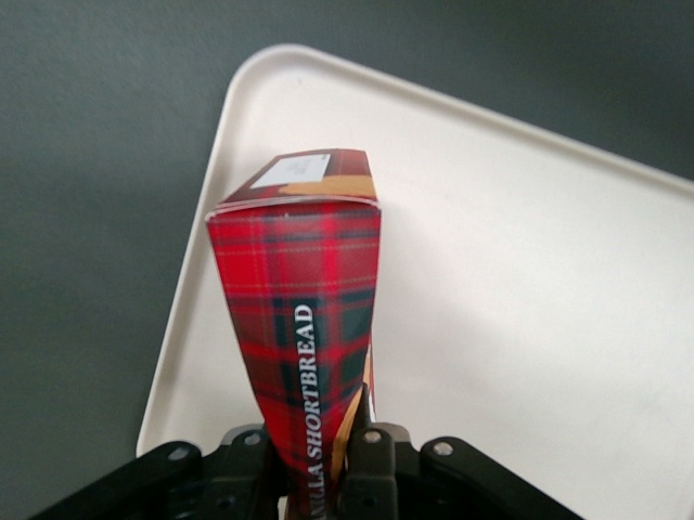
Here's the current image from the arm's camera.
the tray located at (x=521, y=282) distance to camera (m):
0.253
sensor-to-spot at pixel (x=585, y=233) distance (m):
0.253
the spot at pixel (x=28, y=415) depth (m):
0.239
